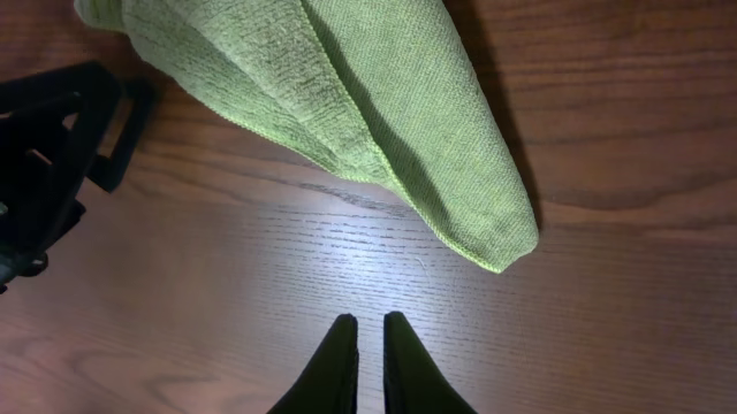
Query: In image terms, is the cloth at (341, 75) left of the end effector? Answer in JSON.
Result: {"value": true}
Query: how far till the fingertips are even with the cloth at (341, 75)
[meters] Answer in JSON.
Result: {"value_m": 0.126}
